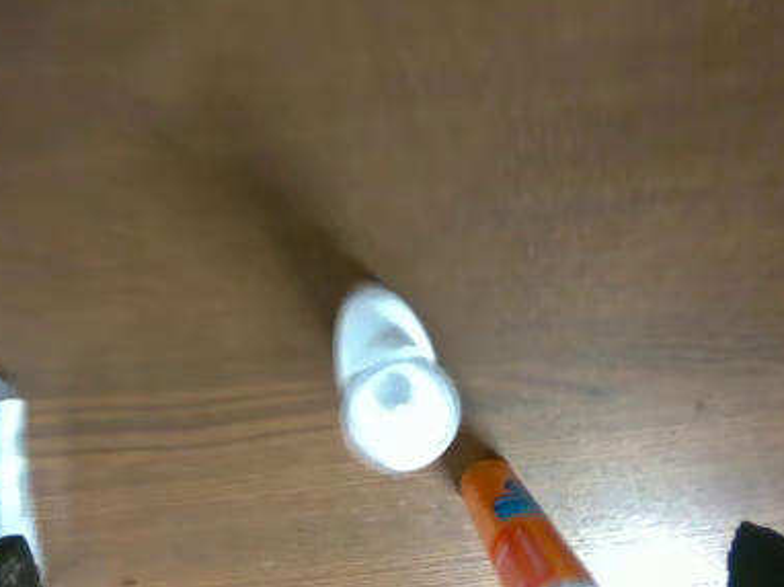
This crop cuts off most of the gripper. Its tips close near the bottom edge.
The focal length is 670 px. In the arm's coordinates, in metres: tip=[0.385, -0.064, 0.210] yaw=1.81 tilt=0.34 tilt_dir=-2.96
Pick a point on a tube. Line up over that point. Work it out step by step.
Tube: at (522, 555)
Spot straight below the gripper: (350, 364)
Offset right in the picture ≈ 0.058 m
Offset up in the picture ≈ -0.050 m
Picture right, in the arm's axes = (cos(yaw), sin(yaw)) = (cos(1.81), sin(1.81)) = (-0.237, 0.972)
Picture up, in the arm's axes = (-sin(yaw), cos(yaw)) = (-0.972, -0.237)
Move = offset right * picture right + offset up * picture up = 0.058 * (-0.237, 0.972) + (-0.050) * (-0.972, -0.237) = (0.035, 0.068) m
New position = tip + move = (0.385, -0.064) + (0.035, 0.068) = (0.420, 0.004) m
Length of the move = sqrt(0.035^2 + 0.068^2) = 0.076 m
Already lined up (within 0.02 m)? 0.076 >= 0.02, so no
